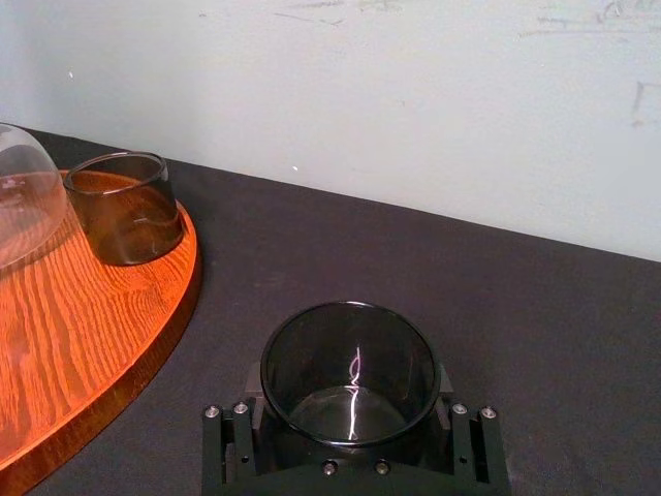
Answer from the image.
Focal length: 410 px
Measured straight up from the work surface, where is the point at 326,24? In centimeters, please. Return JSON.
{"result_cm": 13.9}
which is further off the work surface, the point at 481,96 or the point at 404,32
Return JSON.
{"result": "point at 404,32"}
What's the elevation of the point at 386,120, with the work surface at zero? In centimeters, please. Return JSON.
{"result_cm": 7.2}
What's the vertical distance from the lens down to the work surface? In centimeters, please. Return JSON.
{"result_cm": 17.8}
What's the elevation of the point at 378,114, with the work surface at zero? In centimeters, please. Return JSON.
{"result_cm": 7.5}
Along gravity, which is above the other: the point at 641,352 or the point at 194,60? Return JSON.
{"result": "point at 194,60"}
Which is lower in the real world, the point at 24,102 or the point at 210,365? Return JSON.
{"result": "point at 210,365"}
